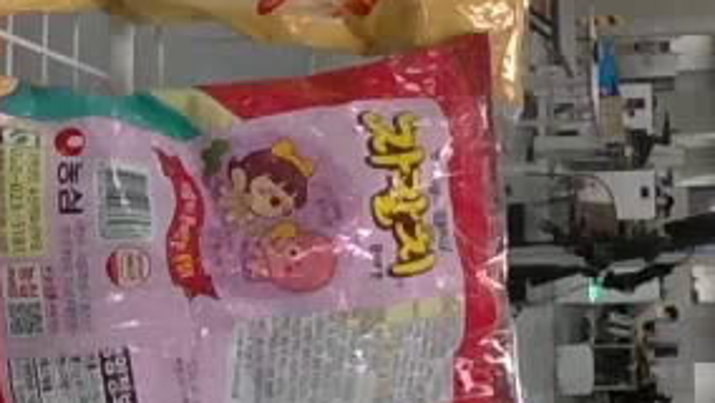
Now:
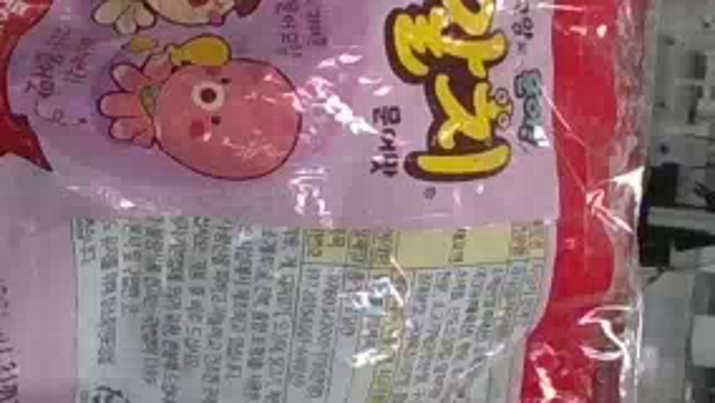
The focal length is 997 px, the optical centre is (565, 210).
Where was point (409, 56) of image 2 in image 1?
[382, 216]
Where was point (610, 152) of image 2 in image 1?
[486, 247]
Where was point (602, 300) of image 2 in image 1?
[492, 329]
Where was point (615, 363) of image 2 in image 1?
[504, 364]
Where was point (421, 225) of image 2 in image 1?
[396, 301]
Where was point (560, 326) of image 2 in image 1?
[471, 346]
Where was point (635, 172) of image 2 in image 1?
[501, 253]
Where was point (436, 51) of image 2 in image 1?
[394, 211]
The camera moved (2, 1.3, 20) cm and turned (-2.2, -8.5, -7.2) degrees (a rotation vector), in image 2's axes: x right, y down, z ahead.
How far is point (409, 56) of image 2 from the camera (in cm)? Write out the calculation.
Same point in image 1: (382, 216)
Lens distortion: small
Without the rotation = (382, 216) rotated by (2.2, 8.5, 7.2) degrees = (535, 165)
Disparity in x = 535 - 409 = 126 px
Pixels from centre = 535 - 565 = -30 px
Depth = (focal length · move right - pixels from centre · move ahead) / disparity = (997 · 2 - (-30) · 20) / 126 = (1994 - (-600)) / 126 = 2594 / 126 = 20.6 cm
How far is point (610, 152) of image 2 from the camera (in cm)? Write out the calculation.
Same point in image 1: (486, 247)
Lens distortion: small
Without the rotation = (486, 247) rotated by (2.2, 8.5, 7.2) degrees = (632, 208)
Disparity in y = 208 - 152 = 56 px
Pixels from centre = 208 - 210 = -2 px
Depth = (focal length · move down - pixels from centre · move ahead) / disparity = (997 · 1.3 - (-2) · 20) / 56 = (1296.1 - (-40)) / 56 = 1336.1 / 56 = 23.9 cm
